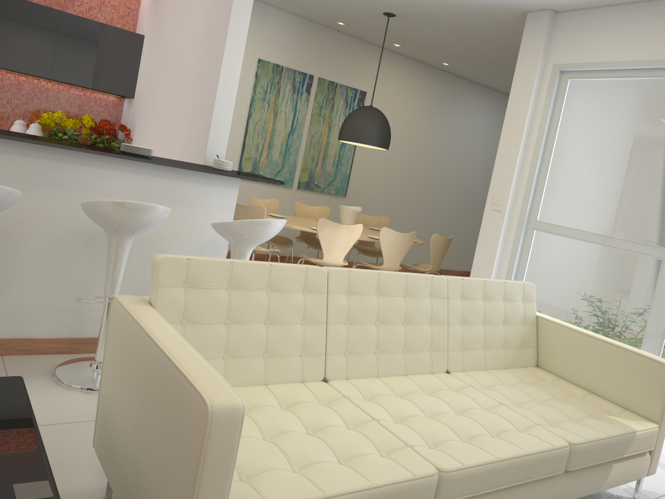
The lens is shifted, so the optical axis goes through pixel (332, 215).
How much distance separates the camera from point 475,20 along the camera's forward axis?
6.06 meters

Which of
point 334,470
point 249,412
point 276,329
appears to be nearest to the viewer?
point 334,470

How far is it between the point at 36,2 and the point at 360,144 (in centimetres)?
368

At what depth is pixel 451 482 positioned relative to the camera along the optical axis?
1966mm

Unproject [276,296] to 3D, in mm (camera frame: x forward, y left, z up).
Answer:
(2428, 234, -342)

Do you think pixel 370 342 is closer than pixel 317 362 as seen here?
No

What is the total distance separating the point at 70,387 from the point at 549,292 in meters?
3.94

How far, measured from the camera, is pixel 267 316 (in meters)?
2.39

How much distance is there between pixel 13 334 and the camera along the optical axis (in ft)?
10.5

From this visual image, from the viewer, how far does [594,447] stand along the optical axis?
2.49 m

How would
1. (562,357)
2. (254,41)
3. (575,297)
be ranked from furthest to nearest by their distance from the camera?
(254,41), (575,297), (562,357)

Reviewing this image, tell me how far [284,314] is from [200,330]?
0.38 m

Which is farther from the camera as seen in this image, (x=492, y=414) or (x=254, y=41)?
(x=254, y=41)

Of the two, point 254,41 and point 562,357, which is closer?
point 562,357

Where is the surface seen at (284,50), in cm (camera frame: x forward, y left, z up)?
(728, 60, 209)

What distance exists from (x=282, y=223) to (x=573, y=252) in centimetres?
286

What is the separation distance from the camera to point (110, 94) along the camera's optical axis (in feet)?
20.1

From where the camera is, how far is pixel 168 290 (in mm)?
2153

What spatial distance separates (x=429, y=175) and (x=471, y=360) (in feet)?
20.3

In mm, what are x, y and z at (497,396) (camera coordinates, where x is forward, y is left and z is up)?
(2793, -803, -876)

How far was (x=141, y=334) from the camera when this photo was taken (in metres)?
1.87

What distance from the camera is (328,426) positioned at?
210 cm

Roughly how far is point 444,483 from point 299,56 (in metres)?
6.25
